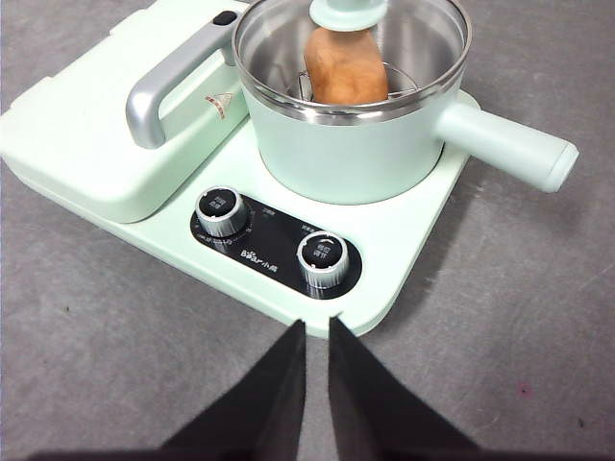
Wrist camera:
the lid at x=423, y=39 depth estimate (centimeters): 33.2
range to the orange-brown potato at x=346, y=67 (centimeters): 28.9
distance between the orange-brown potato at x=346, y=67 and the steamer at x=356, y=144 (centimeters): 5.7
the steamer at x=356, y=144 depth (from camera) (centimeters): 27.2
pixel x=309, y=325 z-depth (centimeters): 27.4
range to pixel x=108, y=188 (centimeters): 30.8
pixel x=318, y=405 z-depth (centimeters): 29.7
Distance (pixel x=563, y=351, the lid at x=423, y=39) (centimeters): 25.0
